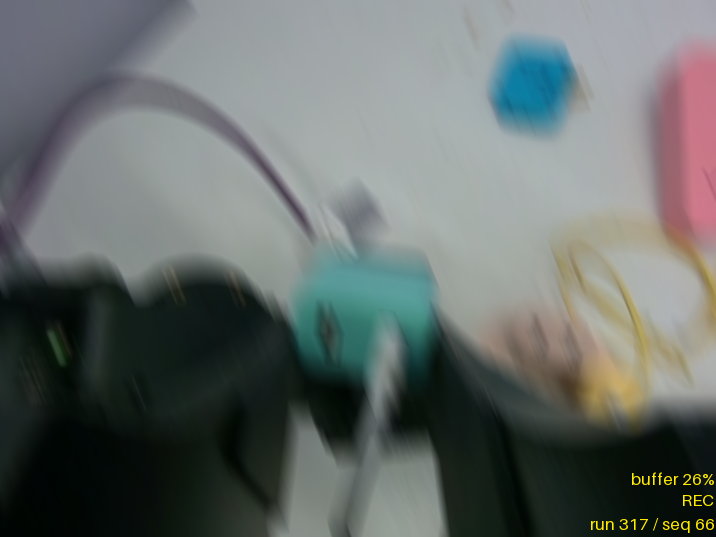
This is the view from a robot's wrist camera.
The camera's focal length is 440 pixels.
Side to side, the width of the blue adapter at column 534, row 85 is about 5.5 centimetres.
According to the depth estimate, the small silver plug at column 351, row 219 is 27.8 centimetres from the camera.
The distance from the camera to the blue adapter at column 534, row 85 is 36.3 centimetres.
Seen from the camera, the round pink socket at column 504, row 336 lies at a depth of 33.1 centimetres.
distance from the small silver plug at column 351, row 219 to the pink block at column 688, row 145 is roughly 23.7 centimetres
